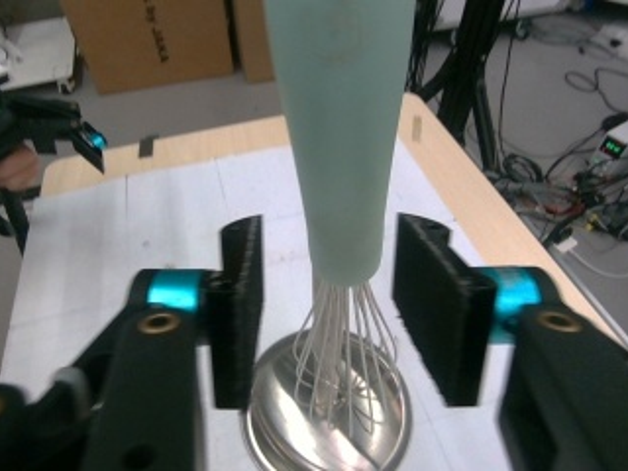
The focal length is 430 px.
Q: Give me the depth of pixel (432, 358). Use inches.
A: Depth: 3.6in.
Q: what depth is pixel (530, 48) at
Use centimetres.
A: Approximately 212.8cm.
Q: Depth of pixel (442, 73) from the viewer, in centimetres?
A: Roughly 137.5cm from the viewpoint.
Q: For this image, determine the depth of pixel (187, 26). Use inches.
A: That's 70.5in.
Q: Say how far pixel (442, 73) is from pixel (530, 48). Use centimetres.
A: Best guess: 106.7cm.
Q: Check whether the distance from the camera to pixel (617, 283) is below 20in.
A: No.
